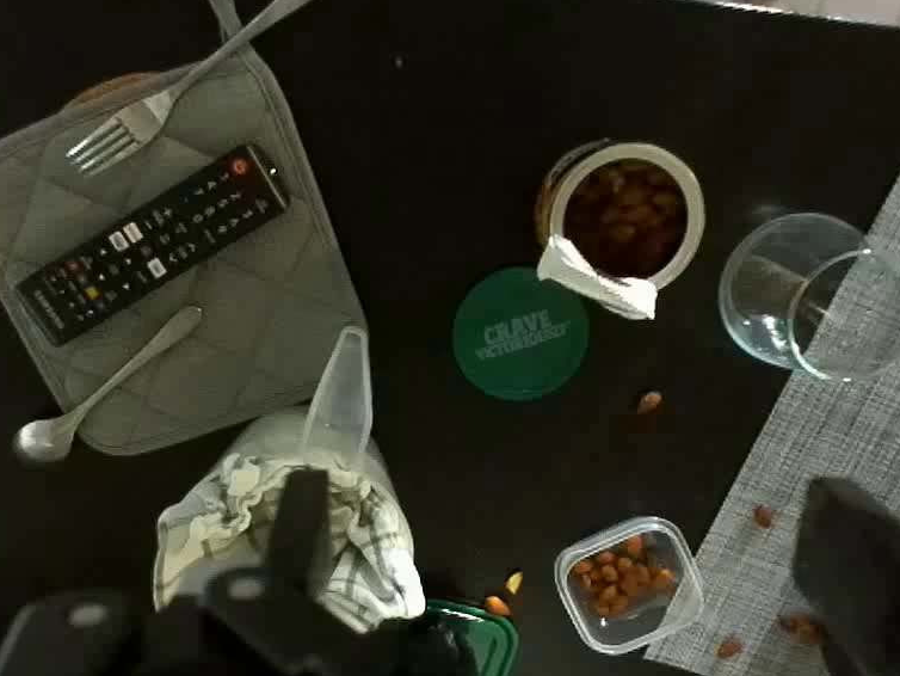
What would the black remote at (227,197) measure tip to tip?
17.0 centimetres
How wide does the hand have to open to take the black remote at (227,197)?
4.3 centimetres
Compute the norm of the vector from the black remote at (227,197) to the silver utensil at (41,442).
21.1 centimetres
